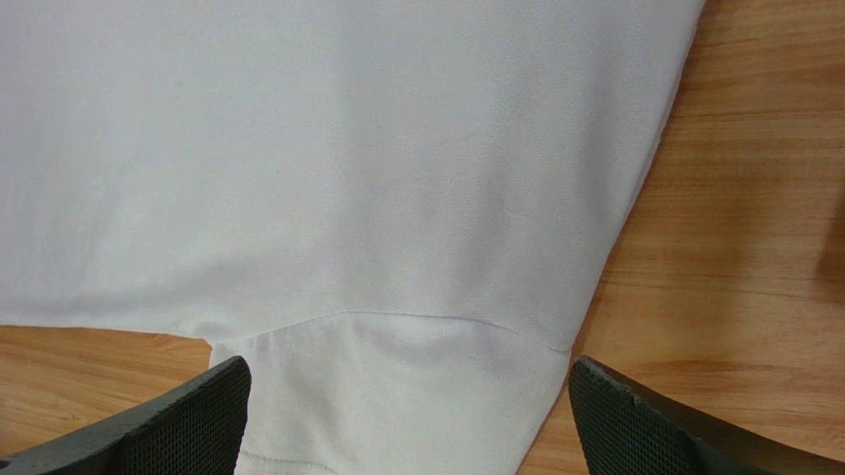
whats the distance to the white cloth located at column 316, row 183 from the gripper fingers
Write numbers in words. Answer: Twelve centimetres.
